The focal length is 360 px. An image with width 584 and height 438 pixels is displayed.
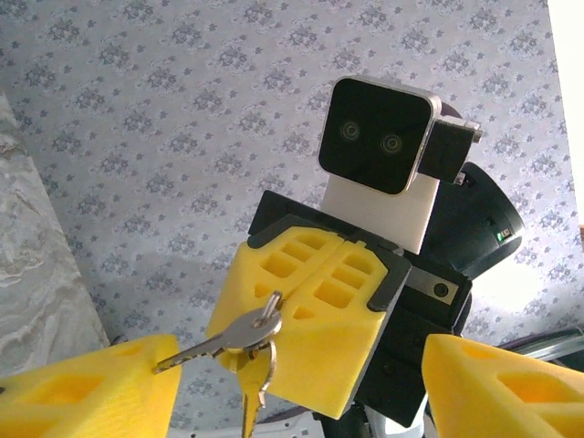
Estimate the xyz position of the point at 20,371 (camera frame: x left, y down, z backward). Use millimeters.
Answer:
(329, 186, -432)

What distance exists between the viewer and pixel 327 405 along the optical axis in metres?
0.096

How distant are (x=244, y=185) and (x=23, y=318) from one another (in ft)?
1.235

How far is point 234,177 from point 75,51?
0.339m

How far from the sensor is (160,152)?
63.0cm

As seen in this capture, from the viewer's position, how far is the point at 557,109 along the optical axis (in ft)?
2.172

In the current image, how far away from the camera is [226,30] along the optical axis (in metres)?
0.613

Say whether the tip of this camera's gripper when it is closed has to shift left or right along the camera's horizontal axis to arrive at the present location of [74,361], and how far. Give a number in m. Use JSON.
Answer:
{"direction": "left", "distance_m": 0.047}

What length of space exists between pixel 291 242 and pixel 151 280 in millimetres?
604

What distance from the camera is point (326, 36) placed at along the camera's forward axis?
2.046 ft

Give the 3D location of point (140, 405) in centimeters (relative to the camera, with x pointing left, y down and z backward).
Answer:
(3.1, 3.8, -7.2)

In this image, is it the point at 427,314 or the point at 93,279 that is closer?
the point at 427,314

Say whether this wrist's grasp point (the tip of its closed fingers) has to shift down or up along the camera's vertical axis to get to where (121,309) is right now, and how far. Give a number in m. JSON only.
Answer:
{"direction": "down", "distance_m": 0.134}

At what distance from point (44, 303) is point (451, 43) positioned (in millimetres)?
784

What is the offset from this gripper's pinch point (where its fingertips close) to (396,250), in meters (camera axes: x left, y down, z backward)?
(-0.038, -0.023, -0.043)

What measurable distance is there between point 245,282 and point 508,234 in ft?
0.585

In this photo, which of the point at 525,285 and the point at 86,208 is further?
the point at 525,285

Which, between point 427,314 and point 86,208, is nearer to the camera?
point 427,314

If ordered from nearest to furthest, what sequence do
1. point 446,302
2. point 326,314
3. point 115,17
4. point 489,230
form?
1. point 326,314
2. point 446,302
3. point 489,230
4. point 115,17

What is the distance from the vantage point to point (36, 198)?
0.552 m

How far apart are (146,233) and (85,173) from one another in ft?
0.479

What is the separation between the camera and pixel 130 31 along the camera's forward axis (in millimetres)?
601

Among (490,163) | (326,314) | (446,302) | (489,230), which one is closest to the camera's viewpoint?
(326,314)

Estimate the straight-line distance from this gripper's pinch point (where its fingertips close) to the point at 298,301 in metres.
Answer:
0.013

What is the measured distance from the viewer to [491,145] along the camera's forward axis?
0.663m

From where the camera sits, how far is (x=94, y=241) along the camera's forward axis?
63.9 cm

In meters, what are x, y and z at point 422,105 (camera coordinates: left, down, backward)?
(-0.047, -0.040, -0.126)
